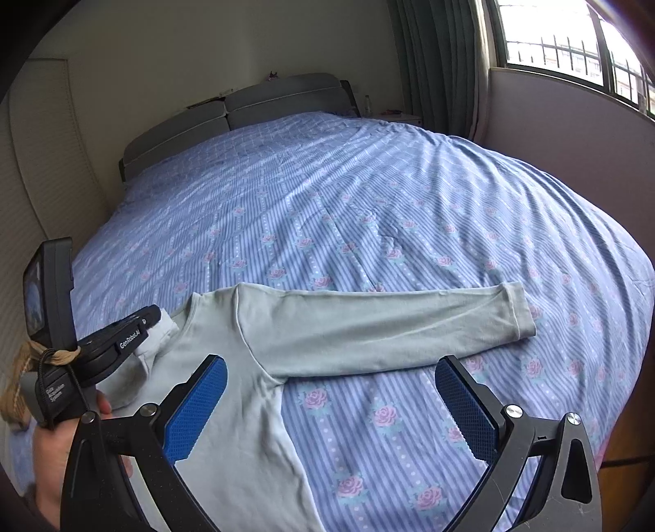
Query: What's the distance to the long sleeve at pixel (369, 323) from the camera position? Roughly is fine.
Result: The distance between the lens and the long sleeve at pixel (369, 323) is 25 centimetres.
Query: what depth is pixel (283, 68) at
Roughly is fine.
Result: Pixel (283, 68) is at a depth of 148 centimetres.
Query: what is distance of pixel (256, 437) to the camera
Roughly is fine.
Result: The camera sees pixel (256, 437) at a depth of 19 centimetres.
Query: How much farther away does pixel (450, 163) sit than pixel (430, 456)? Roughly is fine.
Result: The depth of pixel (450, 163) exceeds that of pixel (430, 456) by 35 centimetres.
Query: Would you say pixel (217, 97) lies more than 300 centimetres from where the camera is?
Result: no
Query: Is the separation between pixel (281, 421) and the camera under 8 centimetres?
Result: no
Query: Check whether the distance from the camera to pixel (172, 383) exceeds 40 centimetres.
Result: no
Query: Let me check the distance from the long sleeve at pixel (369, 323) to pixel (430, 456). Roughly is fine.
Result: The vector from the long sleeve at pixel (369, 323) to pixel (430, 456) has a length of 14 centimetres.
